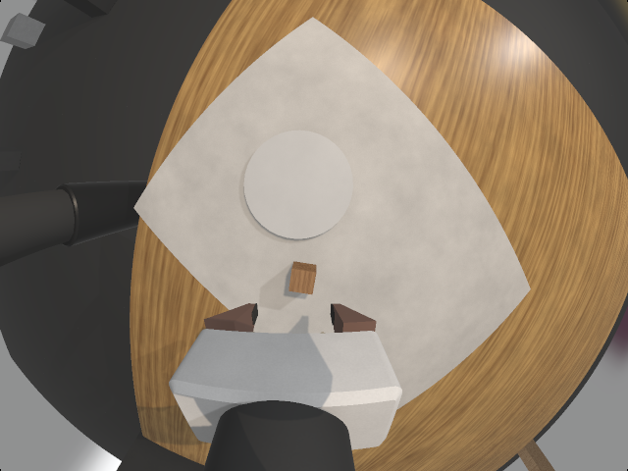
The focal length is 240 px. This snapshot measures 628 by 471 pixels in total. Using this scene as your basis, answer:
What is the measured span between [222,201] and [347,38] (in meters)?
0.213

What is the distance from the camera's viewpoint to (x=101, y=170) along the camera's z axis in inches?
36.02

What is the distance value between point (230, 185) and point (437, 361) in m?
0.328

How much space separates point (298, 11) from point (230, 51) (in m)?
0.087

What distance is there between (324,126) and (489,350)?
37.1cm

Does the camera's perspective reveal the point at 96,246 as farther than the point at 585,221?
Yes

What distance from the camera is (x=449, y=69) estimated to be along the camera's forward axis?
19.5 cm

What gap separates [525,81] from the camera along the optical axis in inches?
7.47

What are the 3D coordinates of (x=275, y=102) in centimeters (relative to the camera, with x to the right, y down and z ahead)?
(-3.7, -12.7, 20.7)

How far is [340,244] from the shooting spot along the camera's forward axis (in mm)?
233

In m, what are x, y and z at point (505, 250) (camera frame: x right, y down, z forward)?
(0.236, 0.019, 0.234)

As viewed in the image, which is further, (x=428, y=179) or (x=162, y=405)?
(x=162, y=405)

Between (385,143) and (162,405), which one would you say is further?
(162,405)

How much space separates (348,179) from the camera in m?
0.217

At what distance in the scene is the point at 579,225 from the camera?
0.227 m

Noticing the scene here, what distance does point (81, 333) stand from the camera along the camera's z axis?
3.722ft

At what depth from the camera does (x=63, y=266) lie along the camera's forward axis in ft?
3.378
